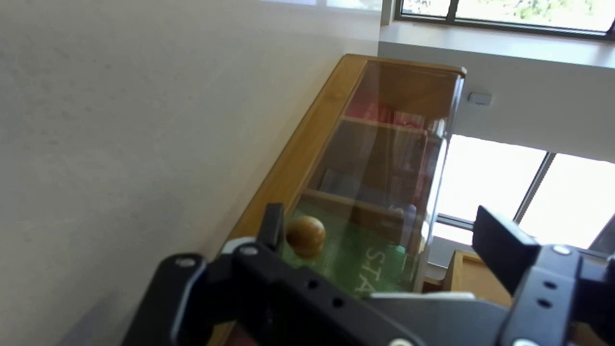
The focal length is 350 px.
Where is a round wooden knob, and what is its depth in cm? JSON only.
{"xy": [304, 228], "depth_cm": 18.1}
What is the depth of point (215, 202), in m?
0.15
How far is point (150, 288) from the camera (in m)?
0.10
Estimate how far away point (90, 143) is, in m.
0.09
